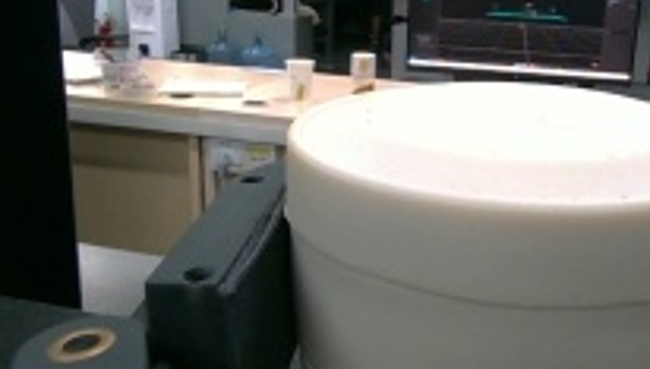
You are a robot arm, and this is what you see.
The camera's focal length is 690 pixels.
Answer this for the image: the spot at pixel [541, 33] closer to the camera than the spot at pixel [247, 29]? yes
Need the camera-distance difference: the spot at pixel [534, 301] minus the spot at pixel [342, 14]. -567 centimeters
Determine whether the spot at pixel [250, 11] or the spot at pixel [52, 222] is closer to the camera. the spot at pixel [52, 222]
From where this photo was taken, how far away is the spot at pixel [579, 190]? 6 centimeters
